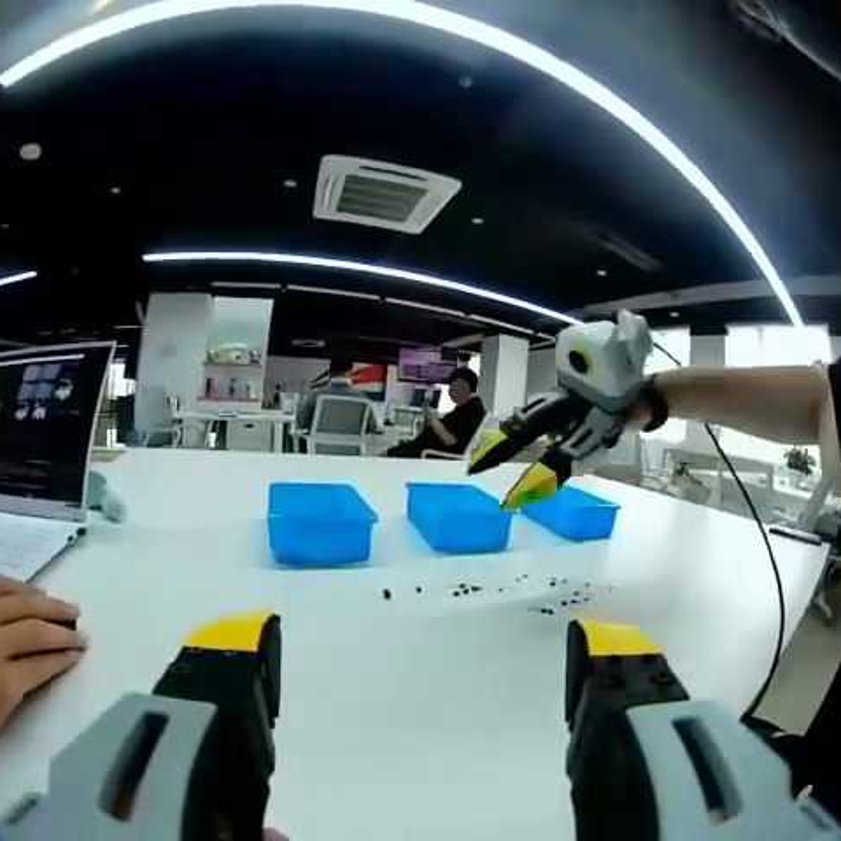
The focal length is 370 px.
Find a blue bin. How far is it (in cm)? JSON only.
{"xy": [319, 524], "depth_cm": 37.6}
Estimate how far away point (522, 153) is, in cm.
163.2
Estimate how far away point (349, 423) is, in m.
2.85
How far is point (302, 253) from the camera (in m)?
3.33
